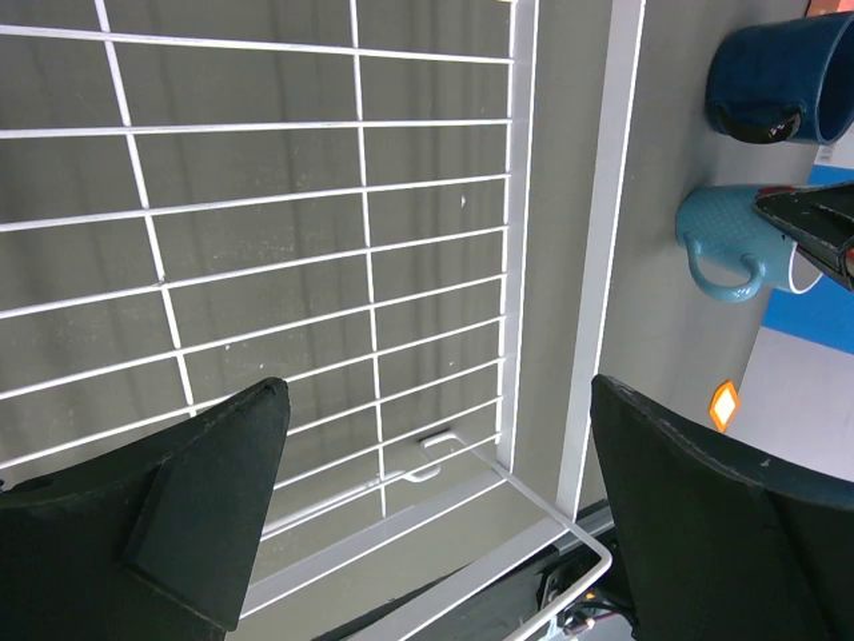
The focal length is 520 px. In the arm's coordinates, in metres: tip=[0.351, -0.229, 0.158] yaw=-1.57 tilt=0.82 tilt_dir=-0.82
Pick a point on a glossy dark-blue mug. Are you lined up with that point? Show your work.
Glossy dark-blue mug: pixel (781, 79)
Spot straight below the gripper: (263, 284)
Offset right in the image ≈ 0.368 m
Offset up in the image ≈ 0.103 m
Image right, in the arm's axes = (cos(yaw), sin(yaw)) = (cos(-1.57), sin(-1.57)) = (0.001, -1.000)
Image up, in the arm's axes = (-sin(yaw), cos(yaw)) = (1.000, 0.001)
Move = offset right * image right + offset up * image up = 0.368 * (0.001, -1.000) + 0.103 * (1.000, 0.001) = (0.103, -0.368) m
New position = tip + move = (0.351, -0.229) + (0.103, -0.368) = (0.454, -0.597) m
Length of the move = sqrt(0.103^2 + (-0.368)^2) = 0.382 m
Lined up (within 0.02 m)? 0.382 >= 0.02, so no
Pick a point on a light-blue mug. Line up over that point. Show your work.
Light-blue mug: pixel (718, 226)
Spot straight below the gripper: (263, 284)
Offset right in the image ≈ 0.360 m
Offset up in the image ≈ -0.005 m (measured in the arm's xy plane; from this camera angle, the point appears above the landing spot)
Image right, in the arm's axes = (cos(yaw), sin(yaw)) = (cos(-1.57), sin(-1.57)) = (0.001, -1.000)
Image up, in the arm's axes = (-sin(yaw), cos(yaw)) = (1.000, 0.001)
Move = offset right * image right + offset up * image up = 0.360 * (0.001, -1.000) + (-0.005) * (1.000, 0.001) = (-0.005, -0.360) m
New position = tip + move = (0.351, -0.229) + (-0.005, -0.360) = (0.346, -0.589) m
Length of the move = sqrt((-0.005)^2 + (-0.360)^2) = 0.360 m
Lined up to begin with (within 0.02 m)? 0.360 >= 0.02, so no
